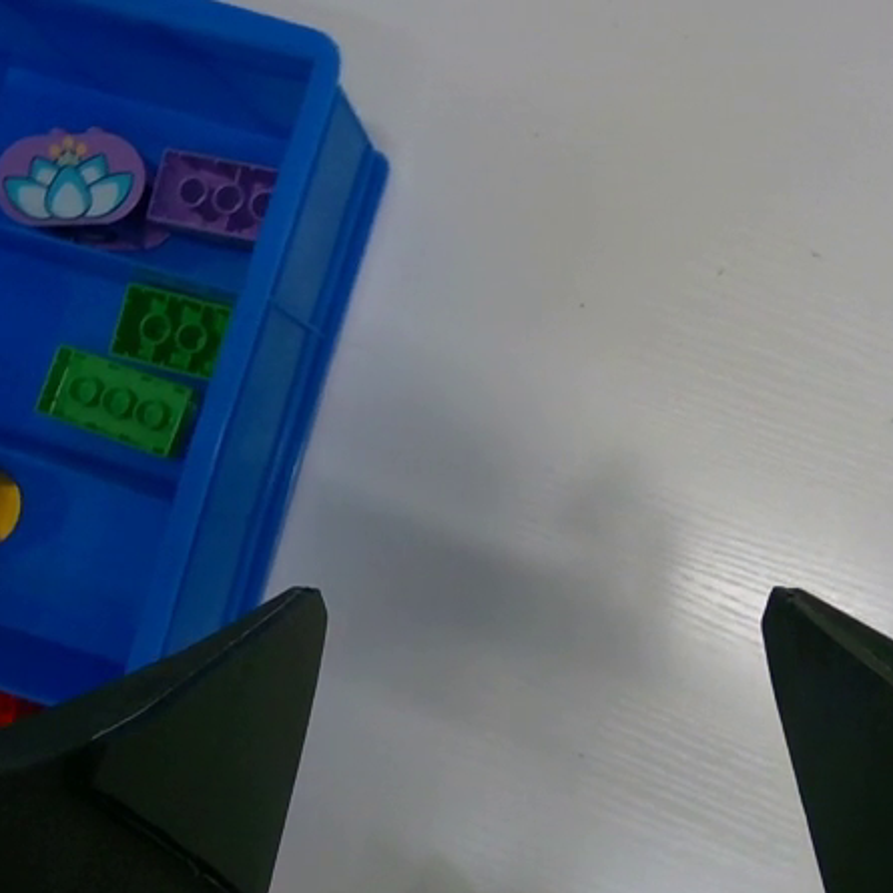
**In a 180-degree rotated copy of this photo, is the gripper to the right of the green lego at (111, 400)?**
no

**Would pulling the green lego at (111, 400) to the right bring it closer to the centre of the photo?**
yes

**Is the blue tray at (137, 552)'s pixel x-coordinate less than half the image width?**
yes

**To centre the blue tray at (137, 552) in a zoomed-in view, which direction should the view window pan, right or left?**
left

